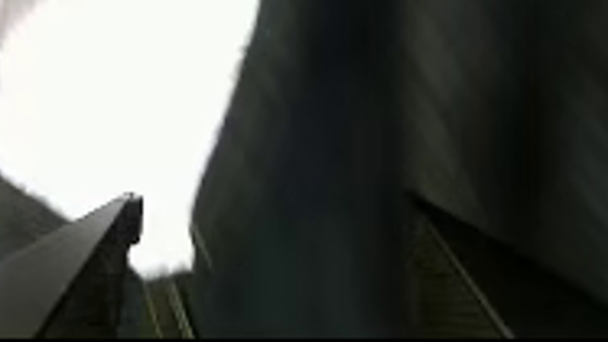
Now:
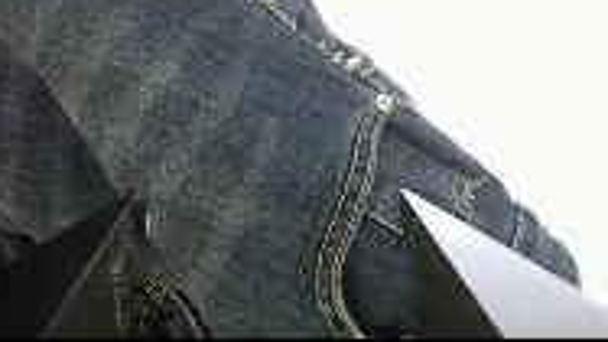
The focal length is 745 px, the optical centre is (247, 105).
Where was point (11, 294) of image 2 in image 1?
on the gripper
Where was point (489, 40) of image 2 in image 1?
out of view
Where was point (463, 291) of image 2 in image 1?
on the gripper
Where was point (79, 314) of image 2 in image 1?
on the gripper
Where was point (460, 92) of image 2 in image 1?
out of view
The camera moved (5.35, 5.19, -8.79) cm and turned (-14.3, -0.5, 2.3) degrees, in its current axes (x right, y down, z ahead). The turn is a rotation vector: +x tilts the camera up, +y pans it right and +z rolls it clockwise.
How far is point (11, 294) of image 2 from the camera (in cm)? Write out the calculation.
Same point in image 1: it moves with the camera, so can't triangulate
Depth ≈ 13.3 cm
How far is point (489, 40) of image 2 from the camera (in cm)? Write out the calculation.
Same point in image 1: out of view, so can't triangulate
Depth ≈ 36.3 cm
